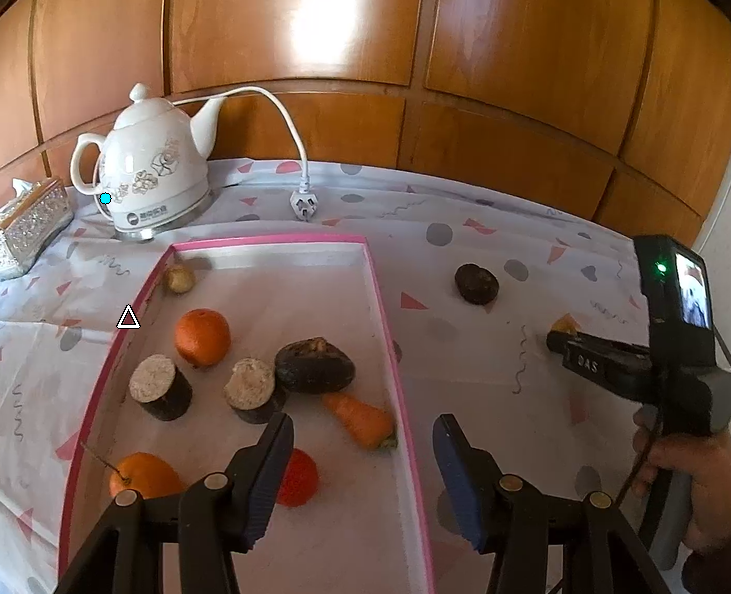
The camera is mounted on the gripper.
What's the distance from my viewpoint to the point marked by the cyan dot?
Roughly 28.9 centimeters.
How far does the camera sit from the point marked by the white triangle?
Depth: 18.6 centimeters.
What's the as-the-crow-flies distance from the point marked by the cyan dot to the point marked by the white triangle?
I get 23.4 centimeters.
